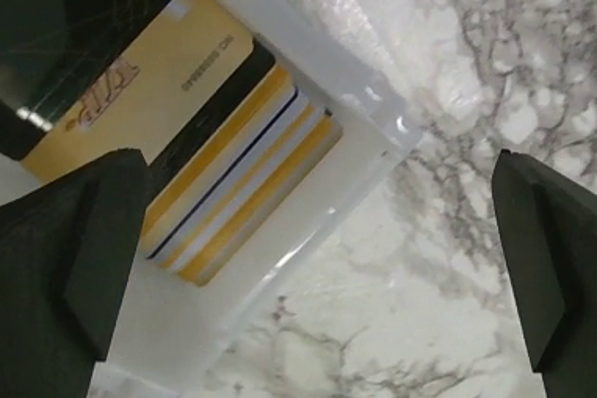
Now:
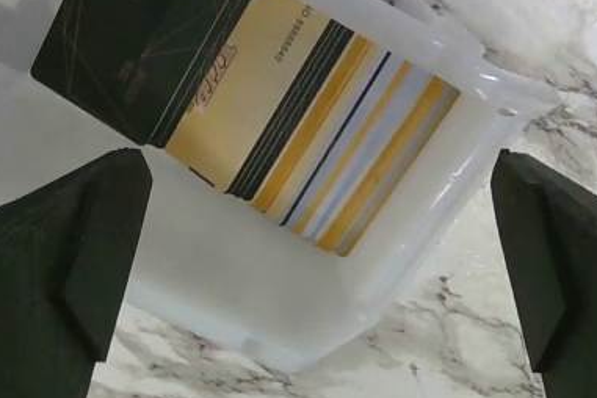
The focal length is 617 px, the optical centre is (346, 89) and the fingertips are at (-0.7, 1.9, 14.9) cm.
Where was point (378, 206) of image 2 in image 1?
[245, 237]
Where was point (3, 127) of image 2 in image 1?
out of view
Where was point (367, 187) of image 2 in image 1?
[238, 220]
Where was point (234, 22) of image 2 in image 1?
[134, 35]
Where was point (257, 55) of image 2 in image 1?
[160, 80]
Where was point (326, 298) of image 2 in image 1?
[186, 328]
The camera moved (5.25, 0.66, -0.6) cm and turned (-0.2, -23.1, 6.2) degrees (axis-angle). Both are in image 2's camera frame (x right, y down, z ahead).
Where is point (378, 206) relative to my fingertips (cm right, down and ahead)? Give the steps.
Same point in image 1: (245, 237)
Lens distortion: small
With the camera's turn undone = (245, 237) rotated by (0.2, 23.1, -6.2) degrees = (514, 234)
Shift in x = 514 − 378 = 136 px
Pixels from centre = 514 − 346 = 168 px
Depth = (focal length × move right − pixels from centre × move ahead) ÷ shift = (617 × 5.25 − 168 × (-0.6)) ÷ 136 = (3239.25 − (-100.8)) ÷ 136 = 3340.05 ÷ 136 = 24.6 cm
Right of the camera = (x − centre x) × depth ÷ focal length = (378 − 346) × 24.6 ÷ 617 = 1.3 cm
Down from the camera = (y − centre y) × depth ÷ focal length = (206 − 89) × 24.6 ÷ 617 = 4.7 cm
From the fingertips = (right, down, depth) − fingertips = (1.3, 4.7, 24.6) − (-0.7, 1.9, 14.9) = (2.0, 2.8, 9.7) cm
If I closed now, would that point be between the fingertips? no
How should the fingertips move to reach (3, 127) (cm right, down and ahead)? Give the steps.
Same point in image 1: out of view, so can't triangulate
Depth by eye ≈ 20.9 cm
Right of the camera ≈ -11.8 cm
Down from the camera ≈ 1.3 cm
From the fingertips = (right, down, depth) − fingertips = (-11.8, 1.3, 20.9) − (-0.7, 1.9, 14.9) = (-11.1, -0.6, 6.0) cm
If I closed now, would that point be between the fingertips? no
